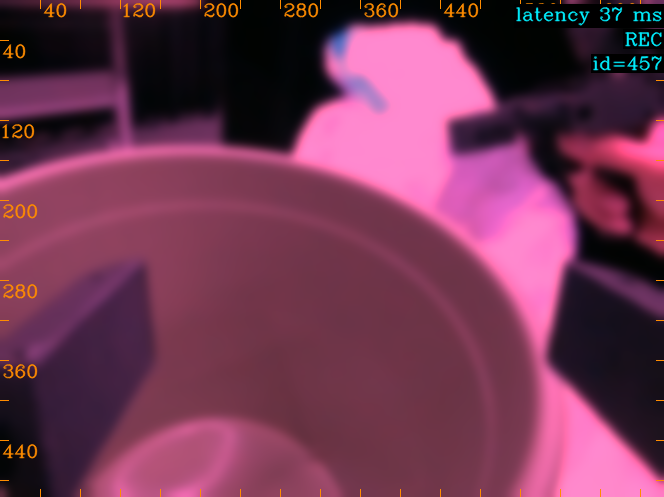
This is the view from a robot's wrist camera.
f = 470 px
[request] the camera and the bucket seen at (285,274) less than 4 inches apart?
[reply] No
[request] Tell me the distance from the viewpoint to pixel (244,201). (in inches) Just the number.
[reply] 9.6
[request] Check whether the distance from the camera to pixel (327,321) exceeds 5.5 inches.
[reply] Yes
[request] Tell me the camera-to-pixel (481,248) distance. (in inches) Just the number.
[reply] 7.7
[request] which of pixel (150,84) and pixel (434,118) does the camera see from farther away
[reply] pixel (150,84)
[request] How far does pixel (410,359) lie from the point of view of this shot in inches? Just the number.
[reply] 8.4
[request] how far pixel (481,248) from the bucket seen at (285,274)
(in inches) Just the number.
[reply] 4.1
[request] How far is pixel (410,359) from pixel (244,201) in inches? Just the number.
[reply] 4.6
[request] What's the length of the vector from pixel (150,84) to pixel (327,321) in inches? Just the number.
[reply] 100.2
